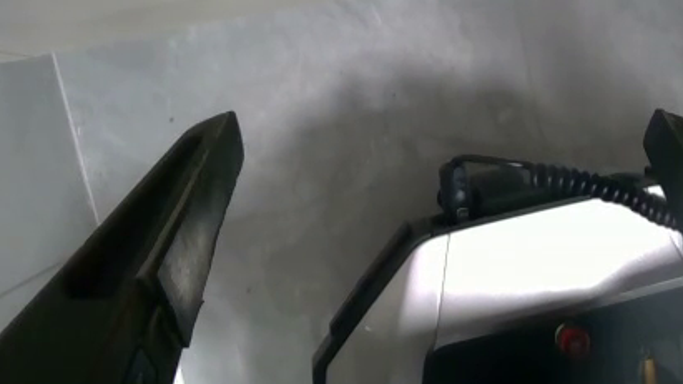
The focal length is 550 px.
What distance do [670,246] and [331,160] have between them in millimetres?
387

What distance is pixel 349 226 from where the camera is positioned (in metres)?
0.69

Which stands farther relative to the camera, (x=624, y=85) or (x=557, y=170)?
(x=624, y=85)

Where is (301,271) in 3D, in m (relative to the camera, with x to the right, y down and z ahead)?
(-0.049, 0.100, 0.708)

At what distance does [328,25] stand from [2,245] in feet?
1.30

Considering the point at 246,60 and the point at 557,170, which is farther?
the point at 246,60

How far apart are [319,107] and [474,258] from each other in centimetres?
30.2

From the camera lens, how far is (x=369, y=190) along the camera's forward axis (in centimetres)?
68.4

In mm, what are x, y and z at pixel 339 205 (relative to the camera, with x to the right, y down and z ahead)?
(-1, 16, 689)

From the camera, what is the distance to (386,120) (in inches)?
26.16

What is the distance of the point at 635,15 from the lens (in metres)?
0.63

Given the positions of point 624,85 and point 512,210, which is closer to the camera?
point 512,210

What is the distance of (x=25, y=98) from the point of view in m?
0.60

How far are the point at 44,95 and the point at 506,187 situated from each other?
0.51 m

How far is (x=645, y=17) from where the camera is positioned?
0.63 meters

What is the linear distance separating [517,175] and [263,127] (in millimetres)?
326

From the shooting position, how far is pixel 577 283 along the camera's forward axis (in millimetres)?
448

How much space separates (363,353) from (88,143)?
421mm

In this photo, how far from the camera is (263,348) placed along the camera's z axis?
28.82 inches

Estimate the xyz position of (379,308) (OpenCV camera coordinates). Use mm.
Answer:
(32, 96, 460)

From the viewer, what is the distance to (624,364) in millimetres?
466
